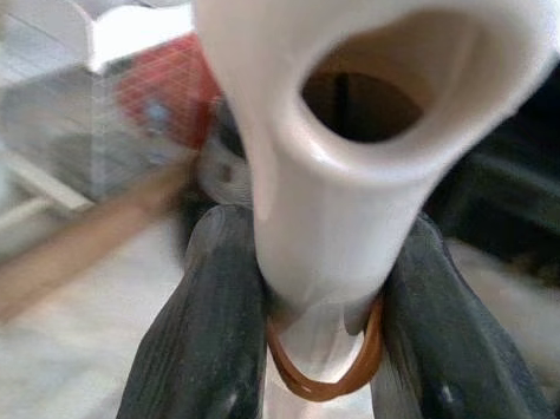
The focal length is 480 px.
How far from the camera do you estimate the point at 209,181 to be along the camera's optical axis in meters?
0.95

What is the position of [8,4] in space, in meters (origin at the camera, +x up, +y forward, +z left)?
(0.395, 0.903, 0.521)

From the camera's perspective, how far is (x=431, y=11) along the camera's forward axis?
54 mm

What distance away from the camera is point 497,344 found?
2.36 inches

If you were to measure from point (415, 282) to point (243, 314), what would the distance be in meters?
0.02

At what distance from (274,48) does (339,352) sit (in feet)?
0.18

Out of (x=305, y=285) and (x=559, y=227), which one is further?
(x=559, y=227)

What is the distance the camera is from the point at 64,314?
0.94m

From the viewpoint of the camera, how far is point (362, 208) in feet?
0.18

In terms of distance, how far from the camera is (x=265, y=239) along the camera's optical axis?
0.209 ft

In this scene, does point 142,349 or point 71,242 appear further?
point 71,242

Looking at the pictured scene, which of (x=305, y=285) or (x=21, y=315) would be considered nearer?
(x=305, y=285)

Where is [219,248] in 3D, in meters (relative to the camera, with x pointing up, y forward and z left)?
(-0.006, 0.075, 0.009)

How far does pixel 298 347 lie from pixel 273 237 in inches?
1.06

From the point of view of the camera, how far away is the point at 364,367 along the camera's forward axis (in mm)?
78

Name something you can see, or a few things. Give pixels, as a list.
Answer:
- wire cage (119, 105)
- broom handle (368, 96)

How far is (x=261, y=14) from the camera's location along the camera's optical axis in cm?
4.6

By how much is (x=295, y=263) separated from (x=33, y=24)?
101.7 cm
